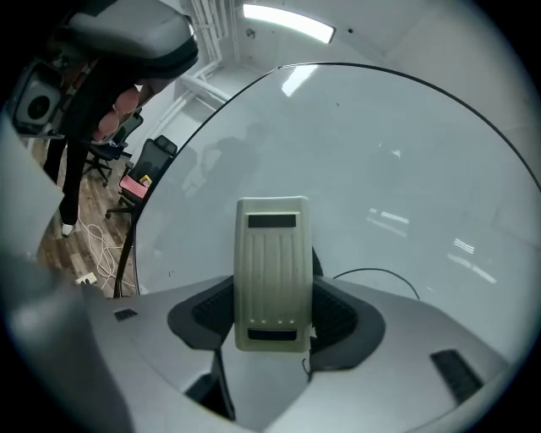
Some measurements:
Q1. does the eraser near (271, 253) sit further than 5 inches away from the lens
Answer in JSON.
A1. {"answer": false}

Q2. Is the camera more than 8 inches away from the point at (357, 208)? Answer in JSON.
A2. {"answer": false}

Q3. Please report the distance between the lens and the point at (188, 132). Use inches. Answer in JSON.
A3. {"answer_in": 72.0}

